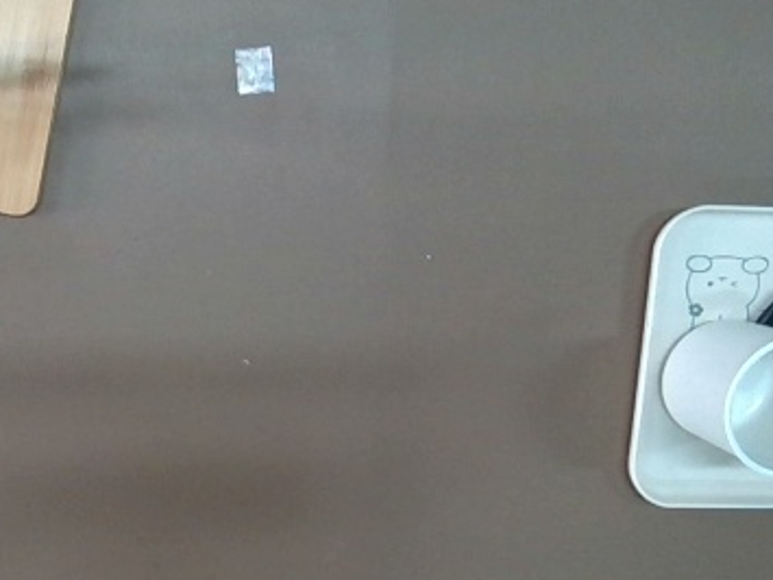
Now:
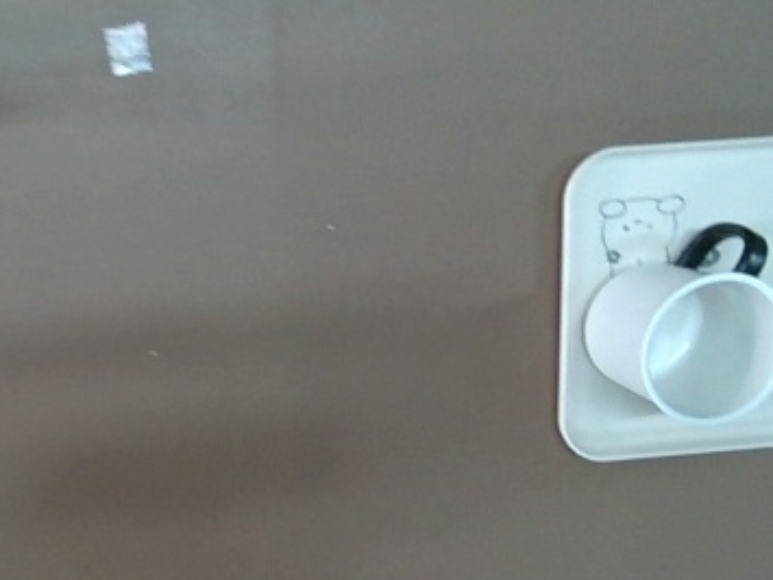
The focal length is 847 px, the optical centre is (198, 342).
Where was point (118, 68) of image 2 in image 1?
[243, 87]
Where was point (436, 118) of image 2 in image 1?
[538, 162]
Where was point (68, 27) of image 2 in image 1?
[200, 44]
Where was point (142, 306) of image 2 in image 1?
[241, 314]
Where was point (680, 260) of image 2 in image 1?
[761, 318]
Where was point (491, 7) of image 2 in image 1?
[600, 62]
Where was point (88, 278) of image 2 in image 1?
[192, 282]
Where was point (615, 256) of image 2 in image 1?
[697, 309]
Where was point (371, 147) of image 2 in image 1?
[474, 183]
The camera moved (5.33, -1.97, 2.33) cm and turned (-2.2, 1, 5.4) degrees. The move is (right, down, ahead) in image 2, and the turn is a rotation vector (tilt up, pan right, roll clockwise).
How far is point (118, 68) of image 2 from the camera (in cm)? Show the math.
Same point in image 1: (243, 87)
Lens distortion: small
Corrected for the turn = (243, 87) rotated by (2.2, -1, -5.4) degrees = (203, 49)
Disparity in x = 203 - 118 = 85 px
Pixels from centre = 203 - 198 = 5 px
Depth = (focal length * move right - pixels from centre * move ahead) / disparity = (847 * 5.33 - 5 * 2.33) / 85 = (4514.51 - 11.65) / 85 = 4502.86 / 85 = 53.0 cm
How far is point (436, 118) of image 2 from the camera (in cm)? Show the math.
Same point in image 1: (538, 162)
Lens distortion: small
Corrected for the turn = (538, 162) rotated by (2.2, -1, -5.4) degrees = (504, 98)
Disparity in x = 504 - 436 = 68 px
Pixels from centre = 504 - 198 = 306 px
Depth = (focal length * move right - pixels from centre * move ahead) / disparity = (847 * 5.33 - 306 * 2.33) / 68 = (4514.51 - 712.98) / 68 = 3801.53 / 68 = 55.9 cm
